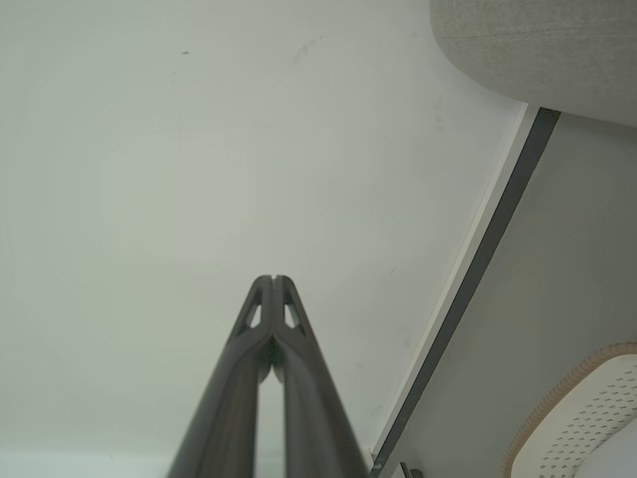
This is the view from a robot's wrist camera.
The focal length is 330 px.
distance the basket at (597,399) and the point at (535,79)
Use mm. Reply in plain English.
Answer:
Around 329 millimeters, point to point.
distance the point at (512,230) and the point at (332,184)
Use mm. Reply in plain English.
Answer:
Around 358 millimeters, point to point.
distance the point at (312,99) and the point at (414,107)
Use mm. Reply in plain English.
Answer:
Around 159 millimeters, point to point.
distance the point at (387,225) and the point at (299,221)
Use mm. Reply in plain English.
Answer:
Around 163 millimeters, point to point.
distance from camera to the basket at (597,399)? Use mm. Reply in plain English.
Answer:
The camera is 351 millimeters from the basket at (597,399).
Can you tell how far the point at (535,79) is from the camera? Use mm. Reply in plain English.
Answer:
Estimated at 271 millimeters.
